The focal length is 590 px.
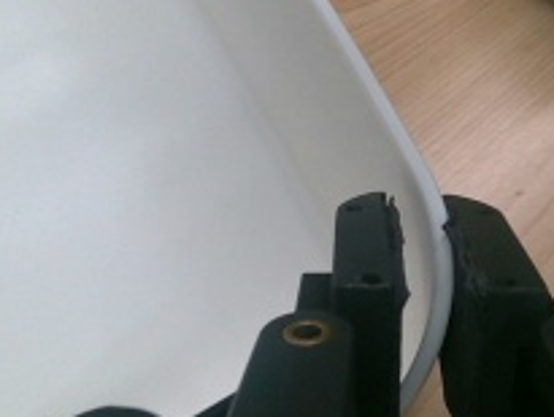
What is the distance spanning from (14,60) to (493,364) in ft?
0.767

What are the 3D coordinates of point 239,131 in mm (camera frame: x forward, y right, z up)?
(219, -13, 27)

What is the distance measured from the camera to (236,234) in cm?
20.2

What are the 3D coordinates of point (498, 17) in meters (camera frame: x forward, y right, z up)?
(0.222, 0.086, 0.074)

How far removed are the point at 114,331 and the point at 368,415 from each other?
0.133m

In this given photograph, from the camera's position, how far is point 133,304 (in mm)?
199

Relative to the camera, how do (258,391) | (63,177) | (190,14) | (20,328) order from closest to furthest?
(258,391)
(20,328)
(63,177)
(190,14)

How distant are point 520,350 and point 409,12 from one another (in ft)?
0.605

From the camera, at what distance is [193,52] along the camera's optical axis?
0.239 meters

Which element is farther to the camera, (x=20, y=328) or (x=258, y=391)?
(x=20, y=328)

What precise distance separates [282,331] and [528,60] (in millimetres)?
178

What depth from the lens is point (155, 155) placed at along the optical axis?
0.729 ft

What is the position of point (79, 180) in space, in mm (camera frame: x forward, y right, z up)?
(224, -69, 9)

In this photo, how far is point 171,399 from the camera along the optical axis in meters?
0.183

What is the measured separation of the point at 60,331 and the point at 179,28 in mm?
123

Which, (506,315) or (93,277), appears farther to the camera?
(93,277)

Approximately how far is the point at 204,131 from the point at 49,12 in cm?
9.2

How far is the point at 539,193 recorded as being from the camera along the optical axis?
0.619 feet

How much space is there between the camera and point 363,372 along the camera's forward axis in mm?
81

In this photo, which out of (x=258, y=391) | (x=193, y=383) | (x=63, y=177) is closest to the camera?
(x=258, y=391)

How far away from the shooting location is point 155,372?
188 mm

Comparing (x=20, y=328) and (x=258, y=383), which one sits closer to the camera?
(x=258, y=383)

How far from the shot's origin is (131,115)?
232 mm
